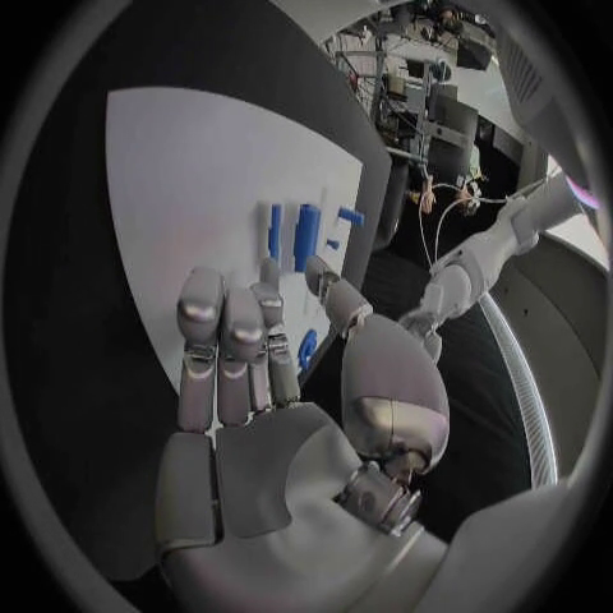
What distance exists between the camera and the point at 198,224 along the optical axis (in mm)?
100

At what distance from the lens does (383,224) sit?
1.34 metres

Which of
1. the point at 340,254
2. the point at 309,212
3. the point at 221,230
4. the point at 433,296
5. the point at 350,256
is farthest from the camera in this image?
the point at 350,256

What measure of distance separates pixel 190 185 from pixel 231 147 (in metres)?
0.04

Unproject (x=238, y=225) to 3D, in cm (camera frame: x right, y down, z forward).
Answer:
(-5.2, -5.3, 12.9)

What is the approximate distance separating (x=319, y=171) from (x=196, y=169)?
15.5 cm

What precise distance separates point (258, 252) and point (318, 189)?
0.11 metres

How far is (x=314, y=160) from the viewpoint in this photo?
173 mm

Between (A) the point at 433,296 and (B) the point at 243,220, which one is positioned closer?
(B) the point at 243,220

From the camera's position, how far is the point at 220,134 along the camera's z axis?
0.08 metres

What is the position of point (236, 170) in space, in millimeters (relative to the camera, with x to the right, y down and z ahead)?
(-48, -81, 107)

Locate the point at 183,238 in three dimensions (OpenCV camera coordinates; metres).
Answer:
(-0.079, -0.036, 0.094)

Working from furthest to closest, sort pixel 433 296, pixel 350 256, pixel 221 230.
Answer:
pixel 350 256 > pixel 433 296 > pixel 221 230

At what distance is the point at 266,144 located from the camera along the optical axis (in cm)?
11.7

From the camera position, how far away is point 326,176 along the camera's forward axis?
0.672 ft

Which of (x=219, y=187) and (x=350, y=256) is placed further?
(x=350, y=256)

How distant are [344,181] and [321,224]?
0.283 ft

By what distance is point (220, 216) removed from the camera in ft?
0.37

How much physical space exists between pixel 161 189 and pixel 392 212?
1601 millimetres

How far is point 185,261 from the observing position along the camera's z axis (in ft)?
0.33

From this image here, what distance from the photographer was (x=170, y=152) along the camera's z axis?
2.56 inches

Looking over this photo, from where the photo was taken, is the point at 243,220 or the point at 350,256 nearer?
the point at 243,220

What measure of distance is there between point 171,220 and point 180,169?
2.6cm
